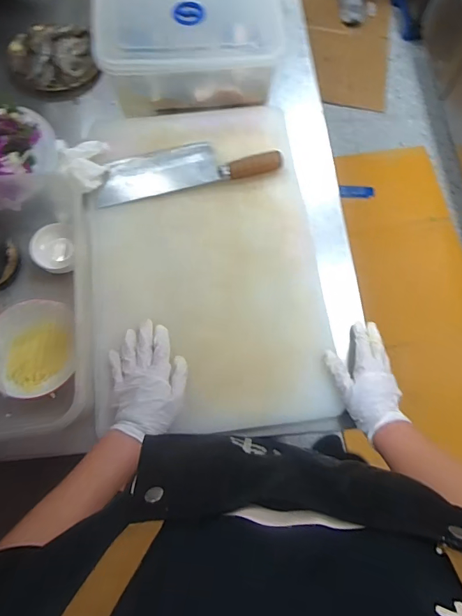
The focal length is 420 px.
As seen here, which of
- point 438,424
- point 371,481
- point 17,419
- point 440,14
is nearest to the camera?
point 371,481

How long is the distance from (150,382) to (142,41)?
1.866 feet

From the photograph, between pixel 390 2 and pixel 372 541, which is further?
pixel 390 2

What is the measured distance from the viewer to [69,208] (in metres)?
0.654

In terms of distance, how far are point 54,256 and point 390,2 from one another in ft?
6.646

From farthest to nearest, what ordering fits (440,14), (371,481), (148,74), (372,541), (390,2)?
1. (390,2)
2. (440,14)
3. (148,74)
4. (371,481)
5. (372,541)

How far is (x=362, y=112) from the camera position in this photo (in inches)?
71.09

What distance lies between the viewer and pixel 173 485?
288mm

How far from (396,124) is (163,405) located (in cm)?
171.7

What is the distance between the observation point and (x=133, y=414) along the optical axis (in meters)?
0.521

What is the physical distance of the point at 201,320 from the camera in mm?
626

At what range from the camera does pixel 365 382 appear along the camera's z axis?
569 mm

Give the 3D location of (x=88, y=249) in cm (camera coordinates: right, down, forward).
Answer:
(-21.6, -8.8, 64.2)

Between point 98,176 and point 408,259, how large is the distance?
1.285m

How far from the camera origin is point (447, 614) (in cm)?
20.4

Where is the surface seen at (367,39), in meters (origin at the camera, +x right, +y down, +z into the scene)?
(0.608, -1.195, 1.889)

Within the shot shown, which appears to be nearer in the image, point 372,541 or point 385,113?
point 372,541

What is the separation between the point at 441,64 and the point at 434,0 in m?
0.260

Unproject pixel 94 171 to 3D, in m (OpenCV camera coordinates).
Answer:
(-0.213, -0.213, 0.665)

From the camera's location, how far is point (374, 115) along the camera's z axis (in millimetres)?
1800

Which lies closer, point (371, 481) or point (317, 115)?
point (371, 481)

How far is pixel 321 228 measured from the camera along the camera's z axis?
694mm

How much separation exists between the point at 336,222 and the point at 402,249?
3.397 ft
